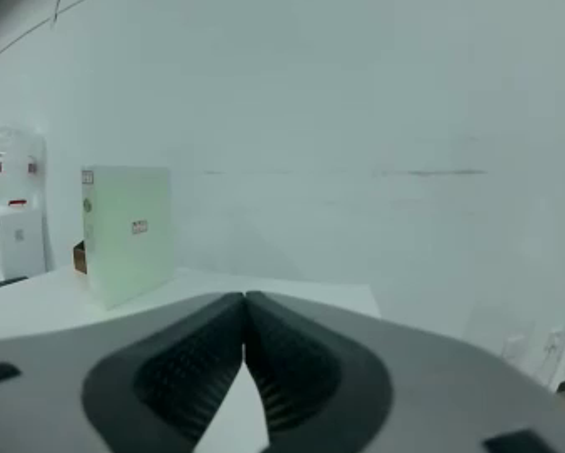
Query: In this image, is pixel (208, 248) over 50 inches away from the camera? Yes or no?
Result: no
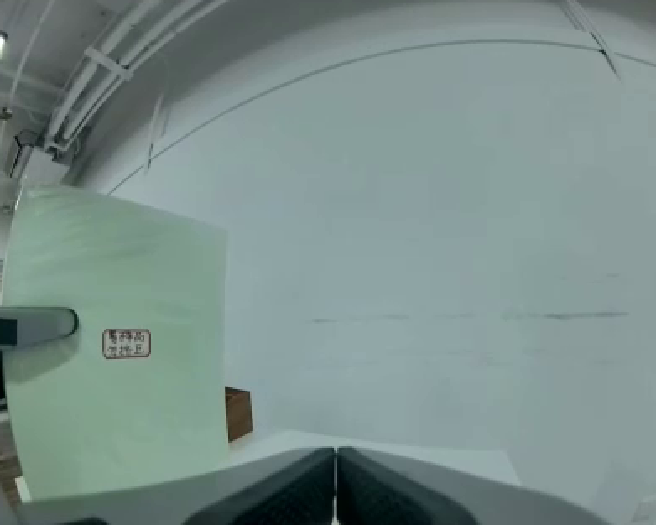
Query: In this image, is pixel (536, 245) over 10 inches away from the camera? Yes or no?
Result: yes
